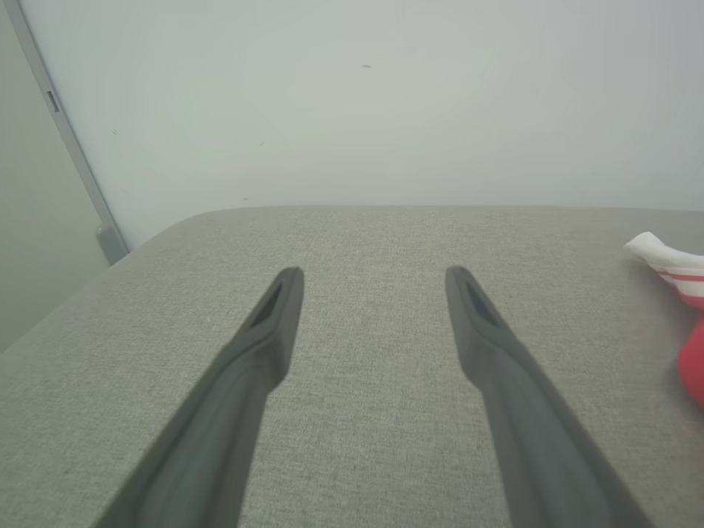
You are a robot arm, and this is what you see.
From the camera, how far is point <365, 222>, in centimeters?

~43.7 cm

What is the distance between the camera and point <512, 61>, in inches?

~20.2 in

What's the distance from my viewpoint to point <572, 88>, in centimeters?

~51.3 cm

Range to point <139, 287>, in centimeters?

~37.6 cm

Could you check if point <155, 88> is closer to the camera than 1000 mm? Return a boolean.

true

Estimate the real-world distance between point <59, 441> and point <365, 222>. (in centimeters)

~32.7 cm

